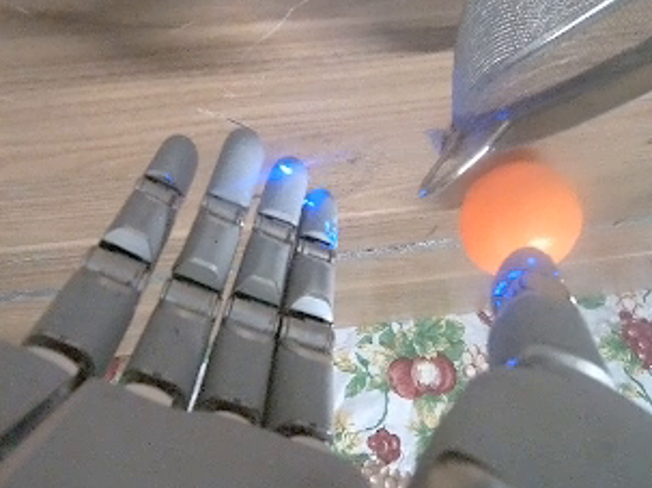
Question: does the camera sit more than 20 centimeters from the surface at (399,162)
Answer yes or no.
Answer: yes

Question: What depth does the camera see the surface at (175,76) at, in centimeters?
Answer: Close to 22.9 centimeters.

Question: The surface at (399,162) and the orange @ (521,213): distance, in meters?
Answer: Estimated: 0.083 meters.

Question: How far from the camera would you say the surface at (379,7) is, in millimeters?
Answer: Around 218 millimeters.

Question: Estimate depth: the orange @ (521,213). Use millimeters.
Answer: It's 316 millimeters away.

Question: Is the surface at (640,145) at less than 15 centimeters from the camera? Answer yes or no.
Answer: no

